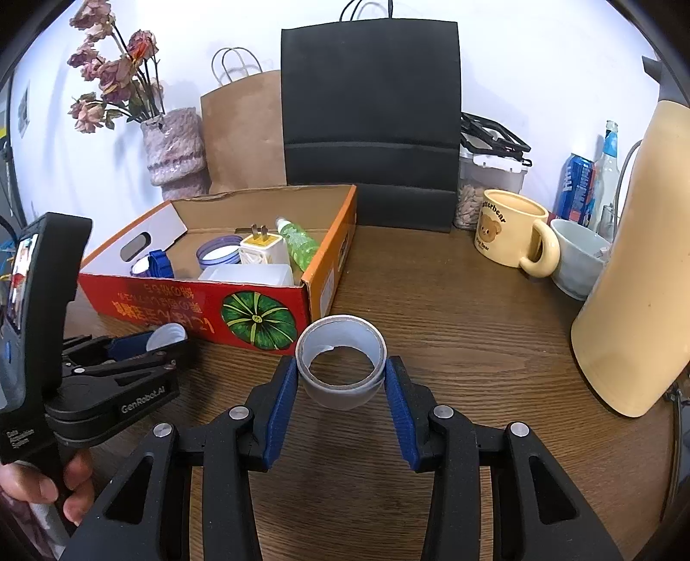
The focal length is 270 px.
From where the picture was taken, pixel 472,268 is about 28.9 cm away.
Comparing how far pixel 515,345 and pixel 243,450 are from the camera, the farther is pixel 515,345.
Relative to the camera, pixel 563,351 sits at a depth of 17.7 cm.
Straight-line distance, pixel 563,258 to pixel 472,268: 11.8 cm.
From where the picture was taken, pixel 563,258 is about 22.1 cm away.
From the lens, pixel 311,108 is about 30.6 cm away.
